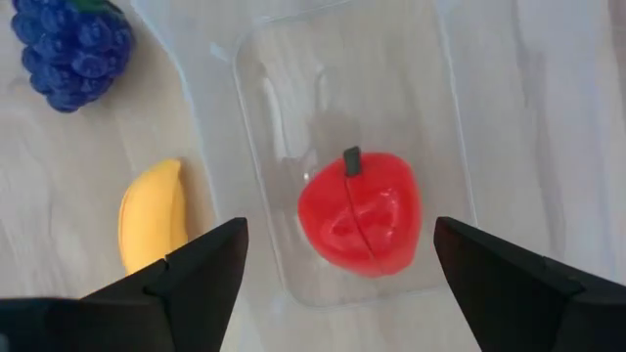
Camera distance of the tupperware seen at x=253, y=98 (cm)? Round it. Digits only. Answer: 18
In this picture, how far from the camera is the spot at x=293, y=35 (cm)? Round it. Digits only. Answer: 18
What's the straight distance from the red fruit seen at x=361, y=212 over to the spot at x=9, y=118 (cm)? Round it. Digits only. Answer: 22
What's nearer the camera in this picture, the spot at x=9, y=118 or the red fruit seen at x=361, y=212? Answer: red fruit seen at x=361, y=212
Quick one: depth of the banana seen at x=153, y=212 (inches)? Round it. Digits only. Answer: 6
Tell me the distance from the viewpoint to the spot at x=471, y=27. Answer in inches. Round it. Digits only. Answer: 7
